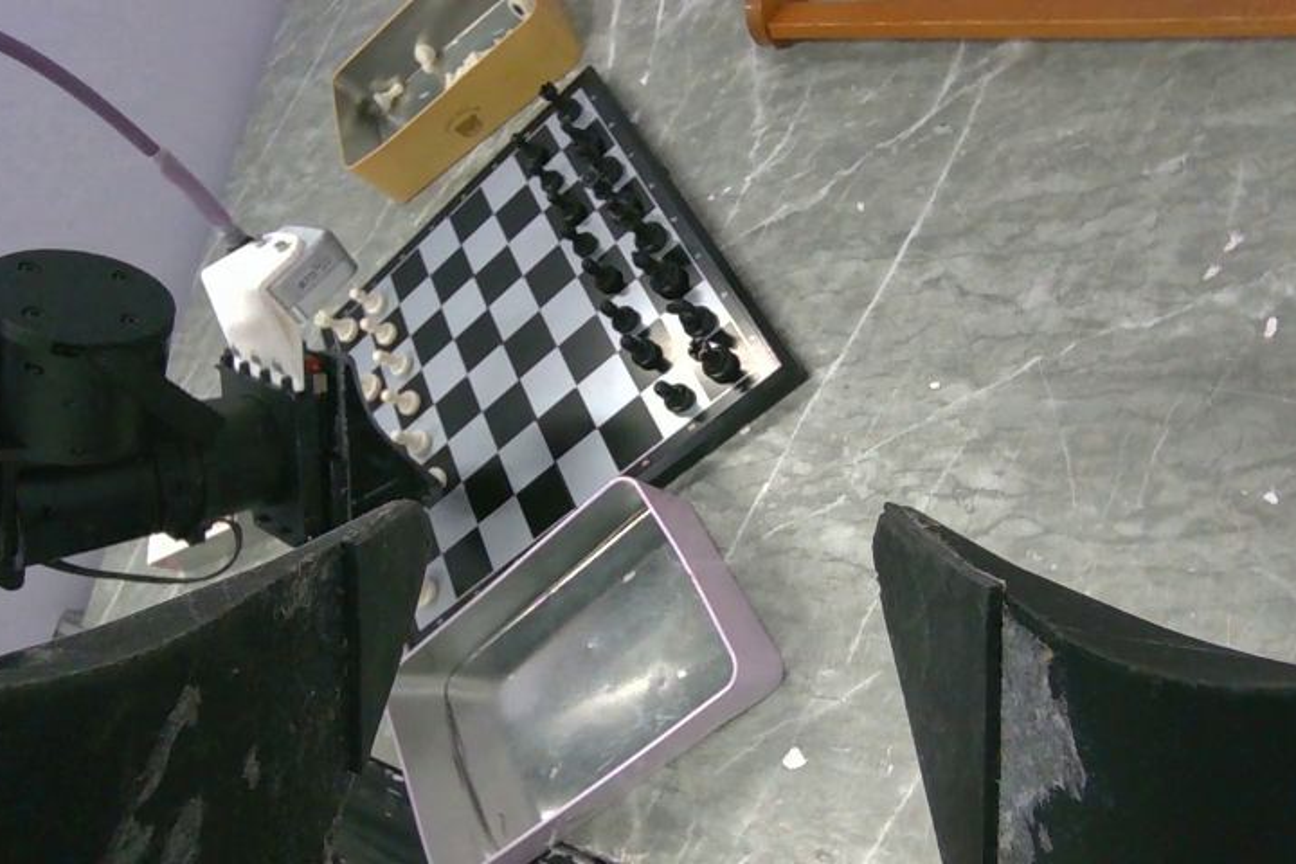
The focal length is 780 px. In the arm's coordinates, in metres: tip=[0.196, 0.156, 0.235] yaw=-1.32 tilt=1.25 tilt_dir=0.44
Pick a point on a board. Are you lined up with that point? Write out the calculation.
Board: at (544, 418)
Going straight down, the gripper lands at: (927, 621)
Gap right in the image ≈ -0.201 m
Gap up in the image ≈ 0.123 m
Image right, in the arm's axes = (cos(yaw), sin(yaw)) = (cos(-1.32), sin(-1.32)) = (0.248, -0.969)
Image up, in the arm's axes = (-sin(yaw), cos(yaw)) = (0.969, 0.248)
Move = gap right × image right + gap up × image up = -0.201 × (0.248, -0.969) + 0.123 × (0.969, 0.248) = (0.069, 0.225) m
New position = tip + move = (0.196, 0.156) + (0.069, 0.225) = (0.265, 0.381) m
Length of the move = √(0.069² + 0.225²) = 0.235 m
Lined up (within 0.02 m)? 0.235 ≥ 0.02, so no
